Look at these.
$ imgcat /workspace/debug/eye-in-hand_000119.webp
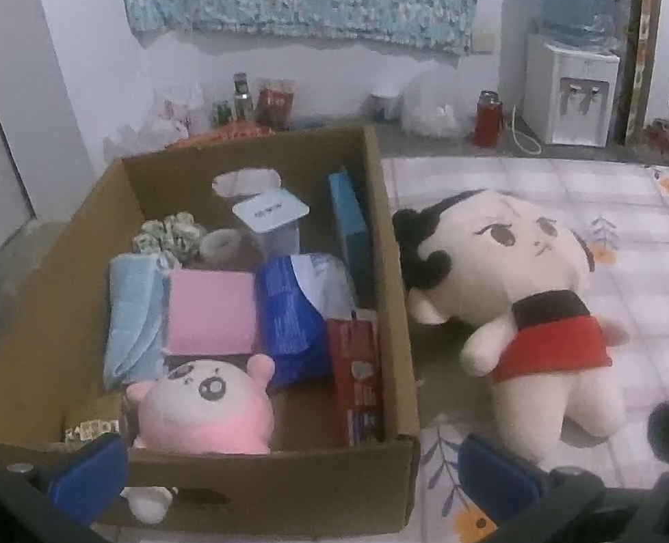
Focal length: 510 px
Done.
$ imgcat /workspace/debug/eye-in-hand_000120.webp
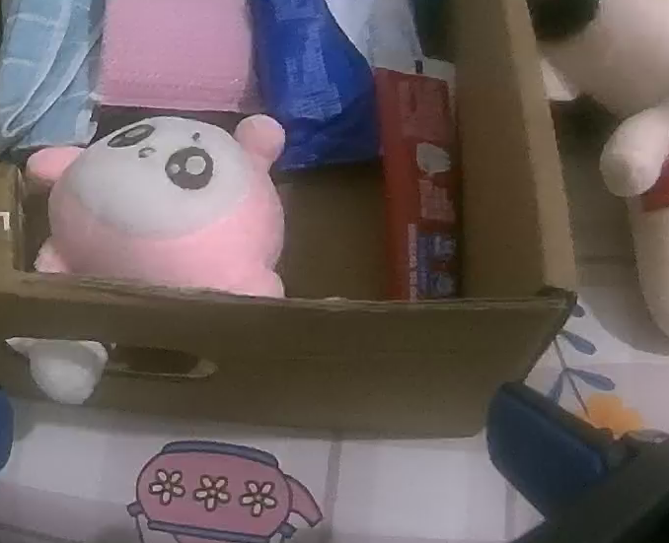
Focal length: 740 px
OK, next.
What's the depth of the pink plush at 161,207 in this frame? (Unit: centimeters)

Along the camera's viewing axis, the pink plush at 161,207 is 26.0 cm out.

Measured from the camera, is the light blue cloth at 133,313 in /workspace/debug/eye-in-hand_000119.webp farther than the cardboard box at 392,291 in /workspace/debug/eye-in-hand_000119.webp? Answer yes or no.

Yes.

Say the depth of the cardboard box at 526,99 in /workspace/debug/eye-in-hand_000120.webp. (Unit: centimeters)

The distance between the camera and the cardboard box at 526,99 in /workspace/debug/eye-in-hand_000120.webp comes out to 24.4 cm.

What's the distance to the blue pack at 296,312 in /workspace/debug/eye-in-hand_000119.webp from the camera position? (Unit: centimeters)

The distance between the lens and the blue pack at 296,312 in /workspace/debug/eye-in-hand_000119.webp is 41.4 cm.

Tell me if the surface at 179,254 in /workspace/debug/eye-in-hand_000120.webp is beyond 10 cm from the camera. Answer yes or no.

Yes.

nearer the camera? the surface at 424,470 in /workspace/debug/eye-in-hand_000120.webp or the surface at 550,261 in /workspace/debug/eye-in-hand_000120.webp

Looking at the surface at 424,470 in /workspace/debug/eye-in-hand_000120.webp and the surface at 550,261 in /workspace/debug/eye-in-hand_000120.webp, the camera sits closer to the surface at 550,261 in /workspace/debug/eye-in-hand_000120.webp.

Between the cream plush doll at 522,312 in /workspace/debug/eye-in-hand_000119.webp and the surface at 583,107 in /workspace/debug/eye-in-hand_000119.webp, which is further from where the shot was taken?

Between the cream plush doll at 522,312 in /workspace/debug/eye-in-hand_000119.webp and the surface at 583,107 in /workspace/debug/eye-in-hand_000119.webp, the one that lies farther from the camera is the surface at 583,107 in /workspace/debug/eye-in-hand_000119.webp.

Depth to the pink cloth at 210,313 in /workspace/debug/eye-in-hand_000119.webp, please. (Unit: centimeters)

From the lens, the pink cloth at 210,313 in /workspace/debug/eye-in-hand_000119.webp is about 43.3 cm away.

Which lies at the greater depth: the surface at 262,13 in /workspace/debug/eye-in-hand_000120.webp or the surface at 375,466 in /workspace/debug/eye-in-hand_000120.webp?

Comparing the surface at 375,466 in /workspace/debug/eye-in-hand_000120.webp and the surface at 262,13 in /workspace/debug/eye-in-hand_000120.webp, the more distant object is the surface at 262,13 in /workspace/debug/eye-in-hand_000120.webp.

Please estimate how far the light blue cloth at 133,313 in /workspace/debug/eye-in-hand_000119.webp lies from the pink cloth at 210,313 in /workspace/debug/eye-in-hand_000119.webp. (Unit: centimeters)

The distance from the light blue cloth at 133,313 in /workspace/debug/eye-in-hand_000119.webp to the pink cloth at 210,313 in /workspace/debug/eye-in-hand_000119.webp is 7.4 cm.

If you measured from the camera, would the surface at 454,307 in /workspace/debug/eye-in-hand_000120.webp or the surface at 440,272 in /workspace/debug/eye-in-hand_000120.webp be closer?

In the depth comparison of the surface at 454,307 in /workspace/debug/eye-in-hand_000120.webp and the surface at 440,272 in /workspace/debug/eye-in-hand_000120.webp, the closer one is the surface at 454,307 in /workspace/debug/eye-in-hand_000120.webp.

